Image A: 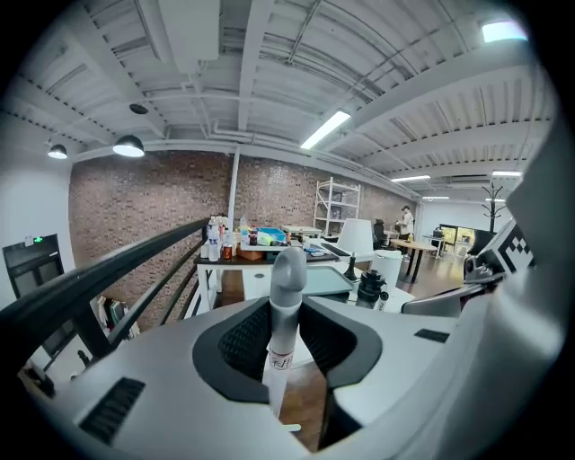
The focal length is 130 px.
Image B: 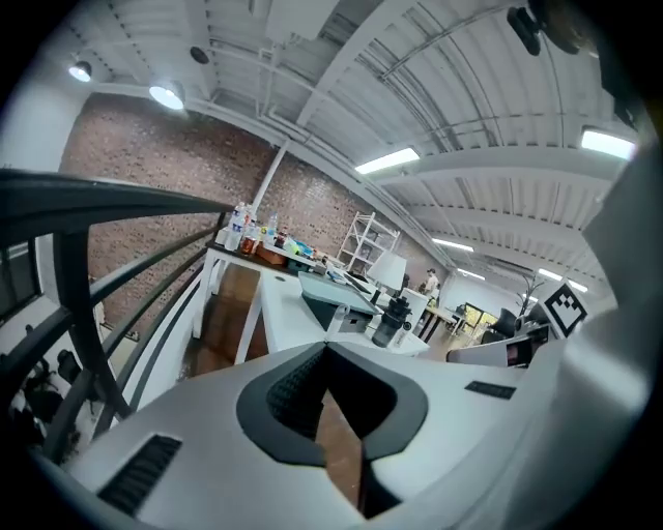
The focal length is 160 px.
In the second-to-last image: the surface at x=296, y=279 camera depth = 82 mm
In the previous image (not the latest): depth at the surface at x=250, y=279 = 685 mm
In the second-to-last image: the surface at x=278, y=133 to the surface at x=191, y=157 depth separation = 425 mm
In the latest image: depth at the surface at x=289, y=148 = 2681 mm
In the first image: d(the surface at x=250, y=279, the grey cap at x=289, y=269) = 680 mm
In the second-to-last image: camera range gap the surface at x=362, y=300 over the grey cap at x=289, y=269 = 329 mm
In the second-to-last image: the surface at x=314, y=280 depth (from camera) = 554 mm
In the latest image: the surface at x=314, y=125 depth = 2442 mm
